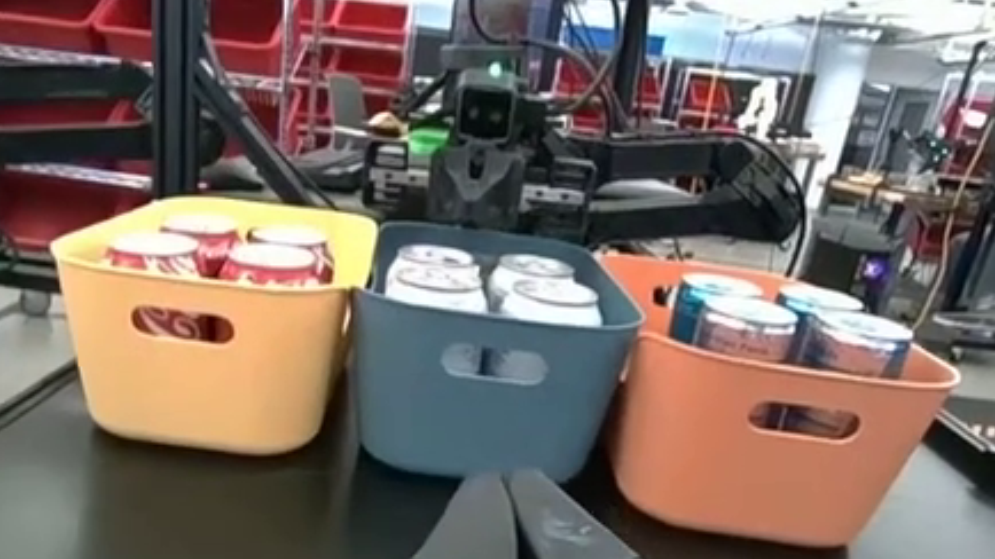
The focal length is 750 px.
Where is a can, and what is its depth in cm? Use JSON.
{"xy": [700, 285], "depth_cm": 49.4}
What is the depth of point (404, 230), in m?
0.60
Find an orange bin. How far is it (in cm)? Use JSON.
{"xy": [732, 477], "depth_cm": 43.3}
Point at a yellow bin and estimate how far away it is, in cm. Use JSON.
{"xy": [228, 397], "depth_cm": 45.7}
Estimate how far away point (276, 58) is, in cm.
227.2
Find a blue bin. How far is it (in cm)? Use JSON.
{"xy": [450, 424], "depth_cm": 45.1}
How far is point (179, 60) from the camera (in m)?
0.67
